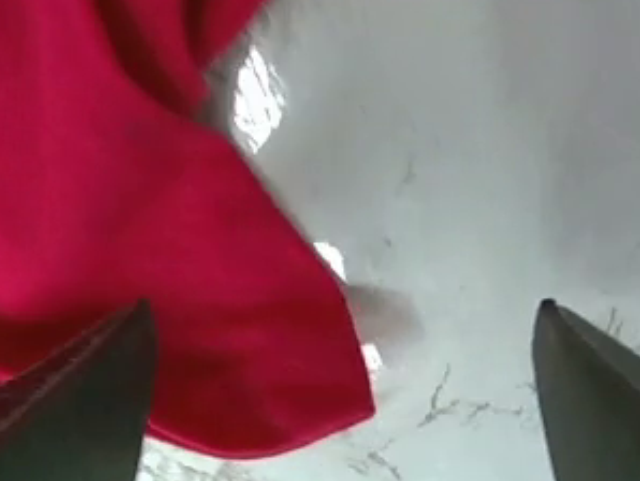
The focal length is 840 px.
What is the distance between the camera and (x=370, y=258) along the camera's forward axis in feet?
0.545

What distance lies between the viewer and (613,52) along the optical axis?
5.47 inches

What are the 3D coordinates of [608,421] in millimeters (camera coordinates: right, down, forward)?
(37, 23, 108)

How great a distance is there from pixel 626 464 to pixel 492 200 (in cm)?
6.4

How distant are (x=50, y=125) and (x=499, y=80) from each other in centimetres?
8.6

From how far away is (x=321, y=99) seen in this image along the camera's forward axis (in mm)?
155

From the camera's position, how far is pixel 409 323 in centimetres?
17.0

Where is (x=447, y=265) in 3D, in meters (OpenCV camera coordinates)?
(0.025, 0.005, 0.163)

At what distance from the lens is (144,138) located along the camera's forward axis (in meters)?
0.160

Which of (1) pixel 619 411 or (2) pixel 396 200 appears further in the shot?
(2) pixel 396 200

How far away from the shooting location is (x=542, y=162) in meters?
0.150

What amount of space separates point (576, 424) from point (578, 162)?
4.9 cm

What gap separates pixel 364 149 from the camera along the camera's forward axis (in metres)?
0.157

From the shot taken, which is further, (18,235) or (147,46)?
(18,235)

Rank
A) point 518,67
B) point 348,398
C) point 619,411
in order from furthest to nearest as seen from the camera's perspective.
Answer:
1. point 348,398
2. point 518,67
3. point 619,411

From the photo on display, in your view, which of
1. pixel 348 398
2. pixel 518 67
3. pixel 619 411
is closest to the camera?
pixel 619 411

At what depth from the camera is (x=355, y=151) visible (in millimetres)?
157

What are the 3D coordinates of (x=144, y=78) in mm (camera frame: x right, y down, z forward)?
(-32, -30, 156)

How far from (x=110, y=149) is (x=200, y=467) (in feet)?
0.265

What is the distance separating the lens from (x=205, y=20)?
14.9 cm

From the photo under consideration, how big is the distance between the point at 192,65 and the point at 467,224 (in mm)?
59
